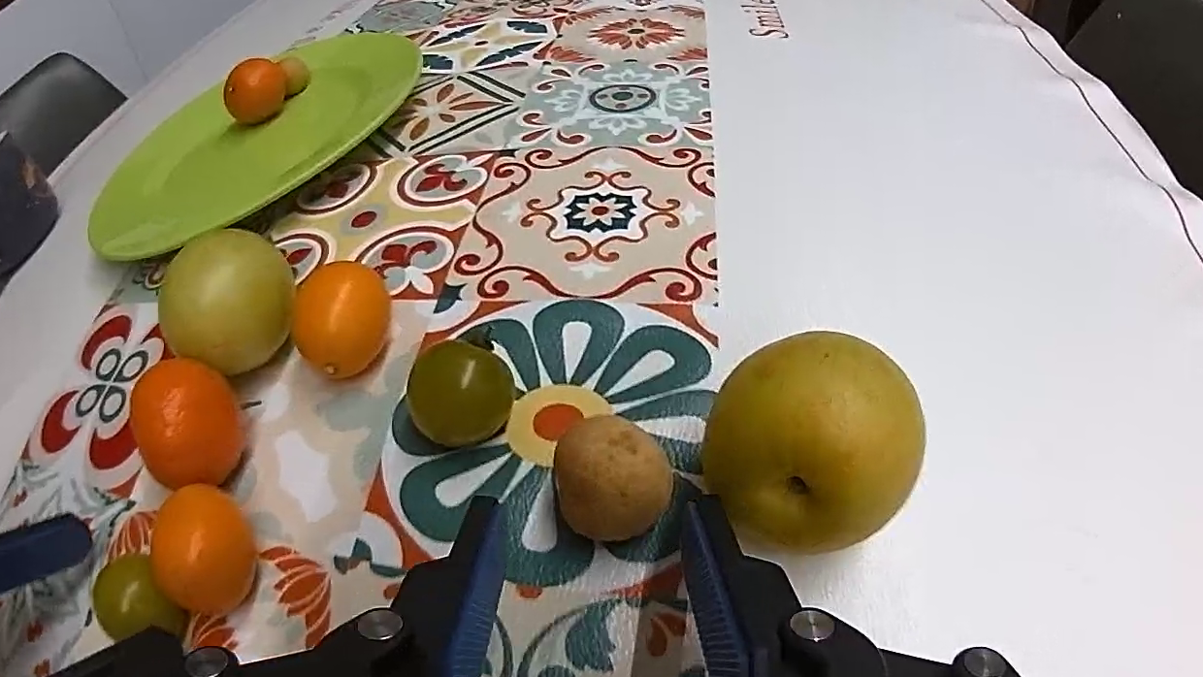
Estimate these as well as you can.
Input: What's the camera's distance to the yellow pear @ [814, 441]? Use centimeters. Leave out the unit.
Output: 10.3
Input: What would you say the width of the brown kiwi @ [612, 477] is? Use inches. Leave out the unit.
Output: 1.0
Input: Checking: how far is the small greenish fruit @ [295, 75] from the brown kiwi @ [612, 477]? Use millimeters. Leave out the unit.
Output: 330
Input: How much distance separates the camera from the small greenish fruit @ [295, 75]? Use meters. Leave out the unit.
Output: 0.309
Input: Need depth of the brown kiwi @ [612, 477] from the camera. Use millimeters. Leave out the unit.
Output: 123
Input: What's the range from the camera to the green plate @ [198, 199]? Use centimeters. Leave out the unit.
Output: 26.0
